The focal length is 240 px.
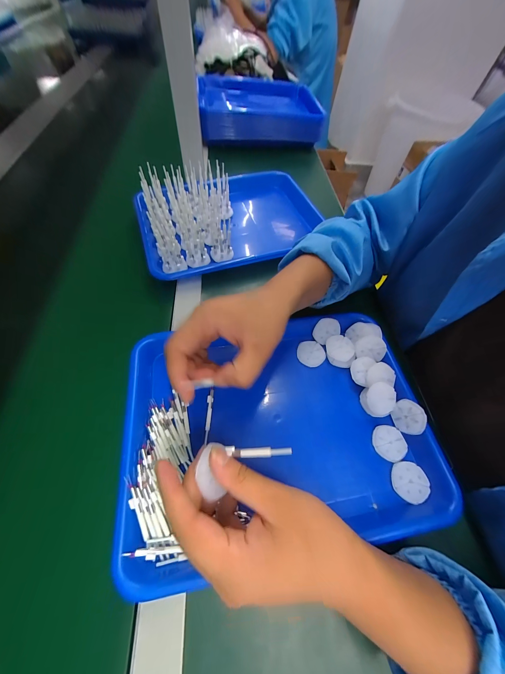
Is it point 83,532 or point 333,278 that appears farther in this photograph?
point 83,532

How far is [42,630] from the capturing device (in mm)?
467

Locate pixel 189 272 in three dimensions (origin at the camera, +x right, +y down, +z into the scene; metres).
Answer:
(-0.096, -0.099, 0.369)

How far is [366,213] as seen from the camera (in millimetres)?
326

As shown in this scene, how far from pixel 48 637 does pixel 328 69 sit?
243.7 cm

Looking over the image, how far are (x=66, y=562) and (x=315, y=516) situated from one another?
72.2cm

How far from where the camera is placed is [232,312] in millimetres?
218

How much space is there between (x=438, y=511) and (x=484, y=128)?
35.1 centimetres

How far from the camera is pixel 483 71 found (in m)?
1.607

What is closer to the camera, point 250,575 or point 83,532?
point 250,575

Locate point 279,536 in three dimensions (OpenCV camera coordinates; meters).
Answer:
(0.018, 0.129, 0.155)

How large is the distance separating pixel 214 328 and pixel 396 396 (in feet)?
0.781

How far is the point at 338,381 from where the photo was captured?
1.072 feet

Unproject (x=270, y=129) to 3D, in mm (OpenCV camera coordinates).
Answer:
(46, -537, 621)

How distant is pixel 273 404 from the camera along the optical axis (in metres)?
0.315

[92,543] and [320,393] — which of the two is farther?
[92,543]

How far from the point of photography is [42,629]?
18.40 inches

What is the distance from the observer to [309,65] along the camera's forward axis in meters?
1.170

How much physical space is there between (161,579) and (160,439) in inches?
4.41

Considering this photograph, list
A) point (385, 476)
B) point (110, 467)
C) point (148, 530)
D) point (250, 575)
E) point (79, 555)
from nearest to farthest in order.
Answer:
point (250, 575), point (148, 530), point (385, 476), point (79, 555), point (110, 467)

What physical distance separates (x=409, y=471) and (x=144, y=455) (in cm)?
28.4

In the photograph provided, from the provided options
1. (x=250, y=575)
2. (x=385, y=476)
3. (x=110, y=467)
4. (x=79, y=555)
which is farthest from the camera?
(x=110, y=467)

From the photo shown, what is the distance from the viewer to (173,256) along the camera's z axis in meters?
0.391
